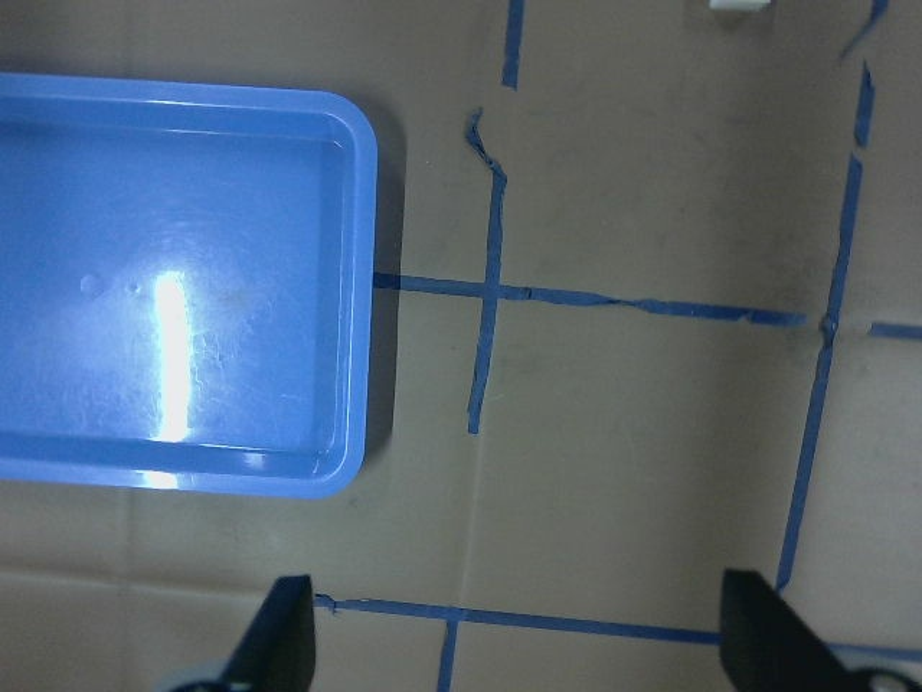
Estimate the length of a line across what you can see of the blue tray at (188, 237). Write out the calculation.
Real size: about 26.3 cm
Edges: (171, 487), (190, 84)
Size in pixels = sqrt((190 - 171)^2 + (487 - 84)^2) = 403 px
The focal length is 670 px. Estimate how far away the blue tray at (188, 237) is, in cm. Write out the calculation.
Depth = focal length * real size / size in pixels = 670 * 26.3 / 403 = 43.7 cm
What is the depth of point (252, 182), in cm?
45.5
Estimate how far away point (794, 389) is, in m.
0.474
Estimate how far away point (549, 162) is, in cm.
45.1
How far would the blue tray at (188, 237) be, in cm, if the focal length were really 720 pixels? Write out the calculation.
Depth = focal length * real size / size in pixels = 720 * 26.3 / 403 = 47.0 cm
